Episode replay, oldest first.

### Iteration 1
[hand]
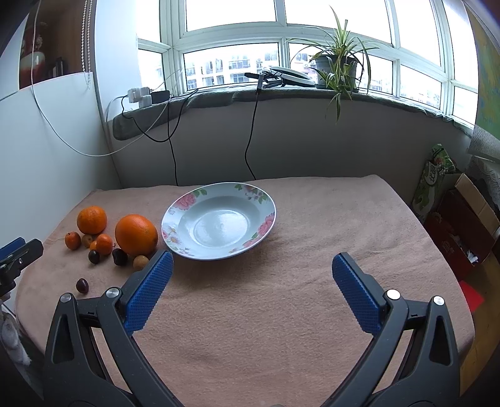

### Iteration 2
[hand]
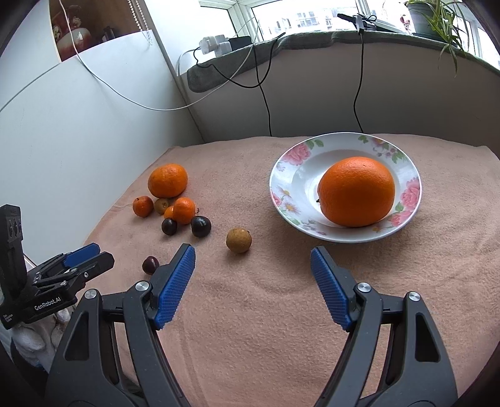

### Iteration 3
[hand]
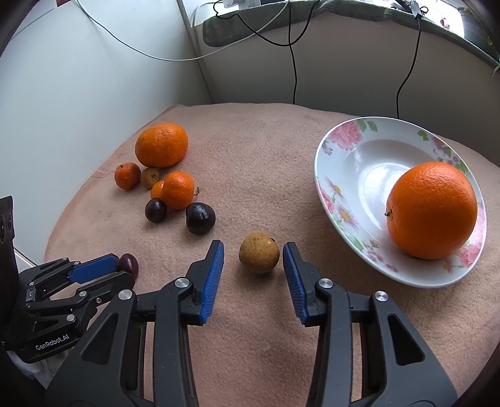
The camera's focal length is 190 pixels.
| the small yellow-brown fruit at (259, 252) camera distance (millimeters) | 115 |
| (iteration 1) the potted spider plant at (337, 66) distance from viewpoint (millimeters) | 331 |
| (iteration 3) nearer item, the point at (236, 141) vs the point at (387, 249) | point at (387, 249) |
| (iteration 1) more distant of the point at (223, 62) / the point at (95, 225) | point at (223, 62) |
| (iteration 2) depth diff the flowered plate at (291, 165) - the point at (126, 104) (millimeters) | -125 |
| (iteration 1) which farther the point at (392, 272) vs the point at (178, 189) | point at (178, 189) |
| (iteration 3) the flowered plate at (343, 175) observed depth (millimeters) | 147 |
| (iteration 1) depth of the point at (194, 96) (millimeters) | 453 |
